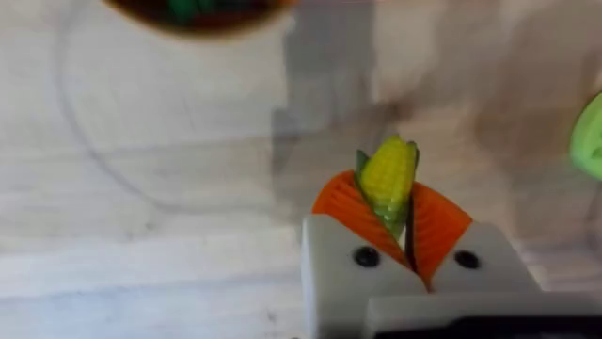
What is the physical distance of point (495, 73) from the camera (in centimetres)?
29.0

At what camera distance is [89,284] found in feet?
1.131

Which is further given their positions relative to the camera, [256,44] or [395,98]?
[395,98]

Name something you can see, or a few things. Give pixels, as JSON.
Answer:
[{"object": "vegetable", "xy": [388, 174]}]

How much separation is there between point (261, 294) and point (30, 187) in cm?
23.6

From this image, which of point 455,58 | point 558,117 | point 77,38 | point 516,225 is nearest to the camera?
point 77,38

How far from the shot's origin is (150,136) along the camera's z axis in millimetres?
291

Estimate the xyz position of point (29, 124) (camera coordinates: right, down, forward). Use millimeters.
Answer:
(-219, -39, 279)

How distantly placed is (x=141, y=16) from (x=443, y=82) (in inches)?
9.18

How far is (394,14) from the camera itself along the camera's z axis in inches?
10.41

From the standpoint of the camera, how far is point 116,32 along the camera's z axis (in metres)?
0.255

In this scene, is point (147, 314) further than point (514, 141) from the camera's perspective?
Yes

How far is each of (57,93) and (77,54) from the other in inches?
1.47

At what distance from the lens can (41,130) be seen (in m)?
0.282

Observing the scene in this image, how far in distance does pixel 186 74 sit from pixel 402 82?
0.578 ft

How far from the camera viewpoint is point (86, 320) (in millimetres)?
361

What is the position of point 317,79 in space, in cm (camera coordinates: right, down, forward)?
(1.6, -7.6, 28.1)

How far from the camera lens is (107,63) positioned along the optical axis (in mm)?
264
